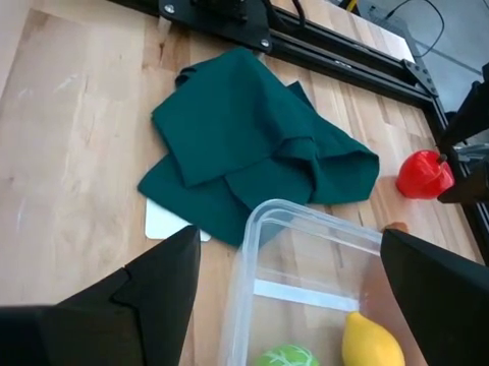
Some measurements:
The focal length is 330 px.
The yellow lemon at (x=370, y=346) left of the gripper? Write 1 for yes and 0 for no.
0

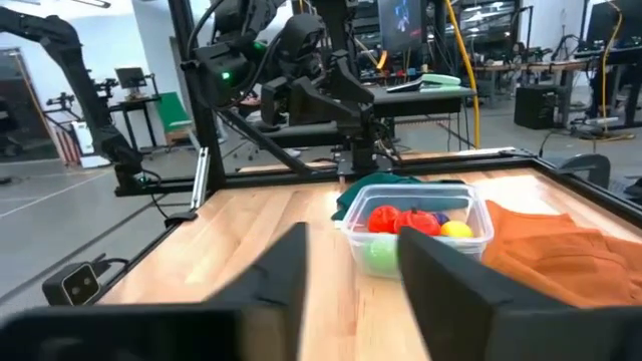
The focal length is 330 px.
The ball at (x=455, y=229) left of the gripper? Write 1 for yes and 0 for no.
0

